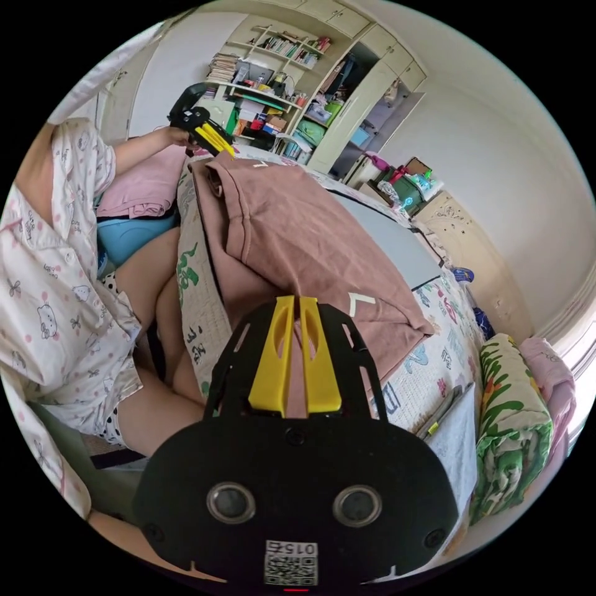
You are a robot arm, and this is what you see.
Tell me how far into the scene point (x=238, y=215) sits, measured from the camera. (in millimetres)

Looks like 276 millimetres.

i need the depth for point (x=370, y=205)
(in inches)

45.4 inches from the camera.

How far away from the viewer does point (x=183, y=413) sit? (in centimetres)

About 35.9 centimetres from the camera.

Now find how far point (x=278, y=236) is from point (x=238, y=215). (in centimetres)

About 8.6 centimetres, straight-line.

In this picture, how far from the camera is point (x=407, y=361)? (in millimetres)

Around 362 millimetres.

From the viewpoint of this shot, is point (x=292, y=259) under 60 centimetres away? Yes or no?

yes

